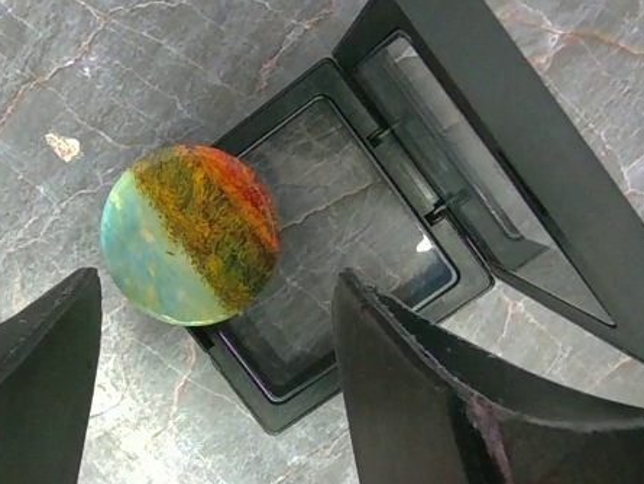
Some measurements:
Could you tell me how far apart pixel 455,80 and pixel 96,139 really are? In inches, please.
Straight line: 4.1 in.
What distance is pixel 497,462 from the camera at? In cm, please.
6.6 cm from the camera.
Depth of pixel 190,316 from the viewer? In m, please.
Roughly 0.145 m.
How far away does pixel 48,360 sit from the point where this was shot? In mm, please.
98 mm from the camera.
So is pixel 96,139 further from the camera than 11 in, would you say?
No
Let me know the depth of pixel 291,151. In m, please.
Around 0.161 m.
